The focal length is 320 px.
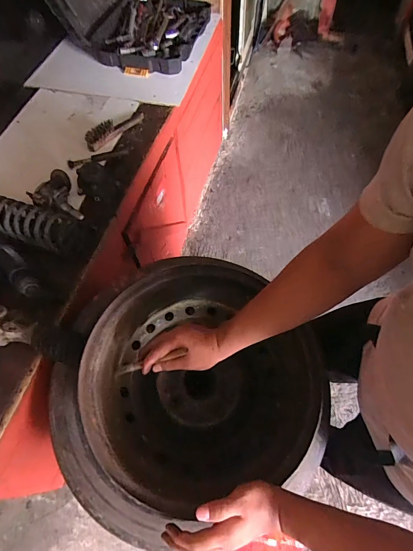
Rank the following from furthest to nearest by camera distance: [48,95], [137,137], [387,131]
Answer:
[387,131] > [48,95] > [137,137]

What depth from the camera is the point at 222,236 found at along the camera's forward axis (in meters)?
1.587

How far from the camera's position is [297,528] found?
37.9 centimetres

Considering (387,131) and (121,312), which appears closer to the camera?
(121,312)

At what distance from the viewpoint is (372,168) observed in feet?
5.675

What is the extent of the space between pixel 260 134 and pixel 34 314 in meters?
1.679

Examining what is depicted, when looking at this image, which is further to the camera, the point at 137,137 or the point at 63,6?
the point at 63,6

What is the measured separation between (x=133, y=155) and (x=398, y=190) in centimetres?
79.1

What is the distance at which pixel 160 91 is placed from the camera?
46.64 inches

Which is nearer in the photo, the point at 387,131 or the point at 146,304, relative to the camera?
the point at 146,304

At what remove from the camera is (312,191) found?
1723 mm

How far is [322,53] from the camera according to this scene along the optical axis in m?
2.113

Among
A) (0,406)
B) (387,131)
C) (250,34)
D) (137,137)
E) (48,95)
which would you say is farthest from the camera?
(250,34)

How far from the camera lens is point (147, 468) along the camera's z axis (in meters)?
0.499

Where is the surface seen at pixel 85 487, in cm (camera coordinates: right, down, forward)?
(-20.9, 36.8, 56.2)

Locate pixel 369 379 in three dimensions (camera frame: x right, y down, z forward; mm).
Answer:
(234, 150, 465)

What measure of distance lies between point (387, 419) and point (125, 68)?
1256 millimetres

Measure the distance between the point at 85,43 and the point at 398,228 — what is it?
1.265 metres

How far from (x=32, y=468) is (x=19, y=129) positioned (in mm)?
930

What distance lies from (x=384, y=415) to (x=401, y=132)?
33.7 cm

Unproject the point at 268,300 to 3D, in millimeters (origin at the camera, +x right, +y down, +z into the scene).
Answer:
(95, 38, 492)

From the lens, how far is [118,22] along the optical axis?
1.123m

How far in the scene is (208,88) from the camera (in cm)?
153.8
